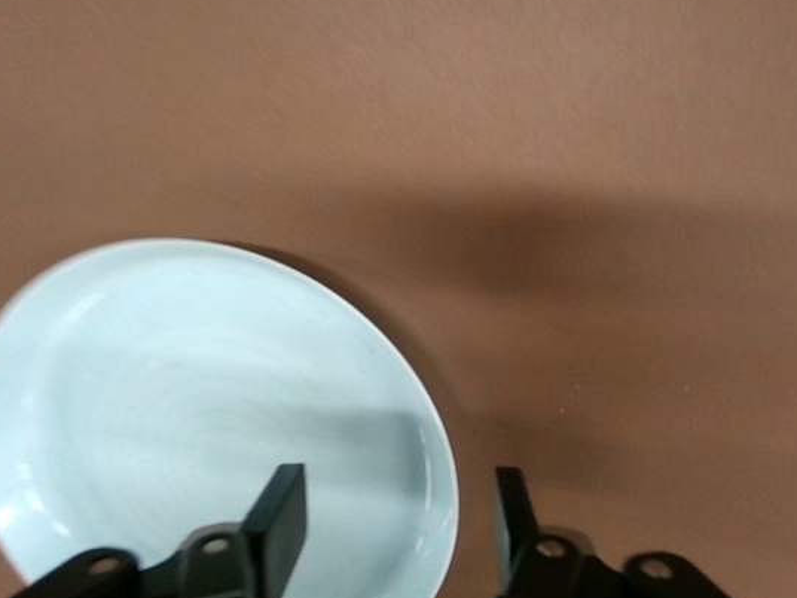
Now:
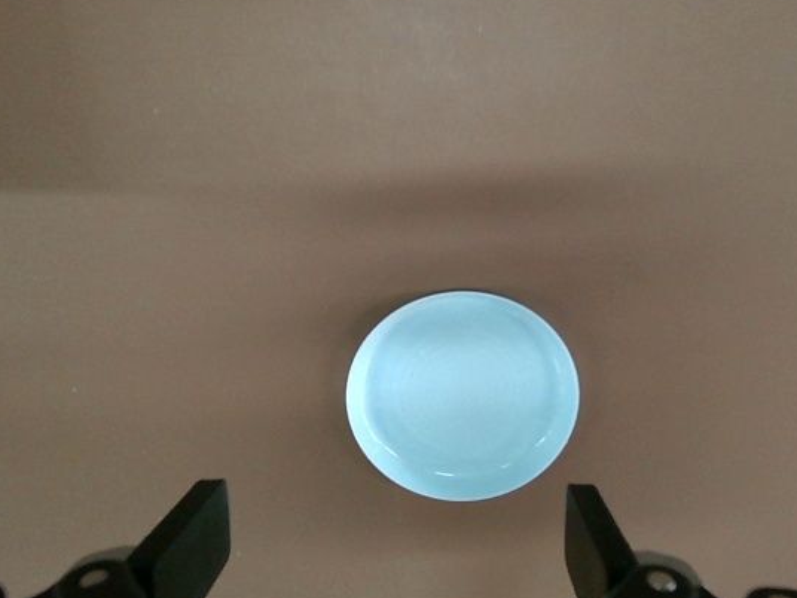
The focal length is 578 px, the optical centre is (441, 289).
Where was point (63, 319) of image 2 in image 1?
out of view
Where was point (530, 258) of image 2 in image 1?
[389, 192]
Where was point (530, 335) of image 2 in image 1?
[369, 371]
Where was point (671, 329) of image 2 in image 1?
[691, 423]
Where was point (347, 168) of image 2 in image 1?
out of view
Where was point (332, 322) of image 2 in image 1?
out of view
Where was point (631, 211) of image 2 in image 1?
[647, 120]
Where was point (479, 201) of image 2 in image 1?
[286, 31]
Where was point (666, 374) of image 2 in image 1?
[662, 518]
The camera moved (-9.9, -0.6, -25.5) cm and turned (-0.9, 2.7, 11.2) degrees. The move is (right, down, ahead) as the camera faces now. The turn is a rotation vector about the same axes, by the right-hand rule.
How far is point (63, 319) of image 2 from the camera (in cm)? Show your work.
Same point in image 1: out of view, so can't triangulate
Depth by eye ≈ 45.9 cm
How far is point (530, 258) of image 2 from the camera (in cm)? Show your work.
Same point in image 1: (389, 192)
Lens distortion: small
With the camera's turn undone = (389, 192) rotated by (0.9, -2.7, -11.2) degrees = (342, 197)
Disparity in x = 342 - 530 = -188 px
Pixels from centre = 342 - 441 = -99 px
Depth = (focal length · move right - pixels from centre · move ahead) / disparity = (578 · (-9.9) - (-99) · (-25.5)) / (-188) = (-5722.2 - 2524.5) / (-188) = -8246.7 / (-188) = 43.9 cm
